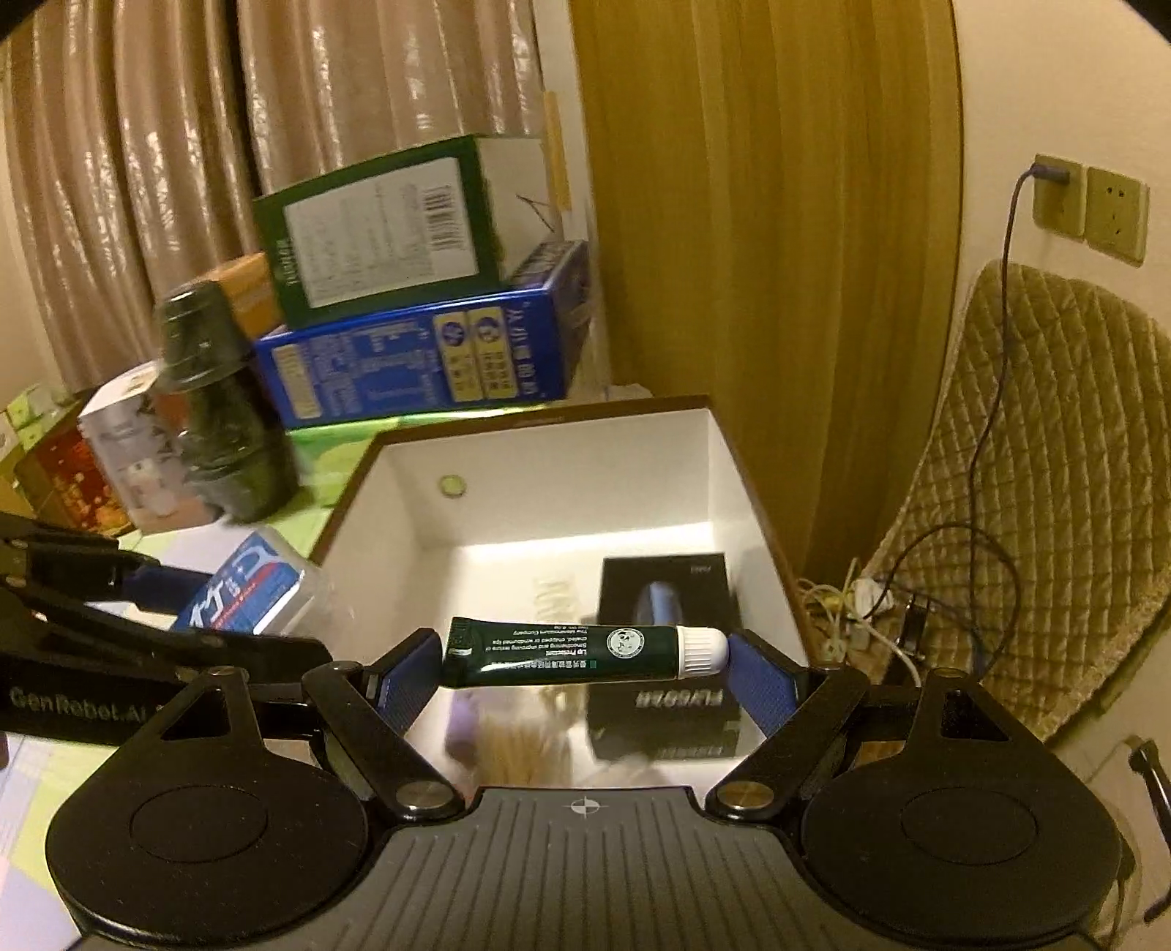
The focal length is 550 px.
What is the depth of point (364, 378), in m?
0.42
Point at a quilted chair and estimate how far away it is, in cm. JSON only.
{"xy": [1038, 512], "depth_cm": 43.3}
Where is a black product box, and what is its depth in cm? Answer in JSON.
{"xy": [662, 607], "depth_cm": 31.1}
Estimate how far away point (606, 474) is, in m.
0.40
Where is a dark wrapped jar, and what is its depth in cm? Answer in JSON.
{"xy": [219, 417], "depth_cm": 43.9}
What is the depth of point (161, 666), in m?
0.10
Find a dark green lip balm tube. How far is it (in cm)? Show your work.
Position in the image: (577, 650)
Endpoints: (584, 684), (586, 626)
Apparent size = √((586 - 584)² + (684 - 626)²) = 58 px
True size ≈ 1.5 cm
Distance = focal length · true size / apparent size = 550 · 1.5 / 58 = 14.2 cm
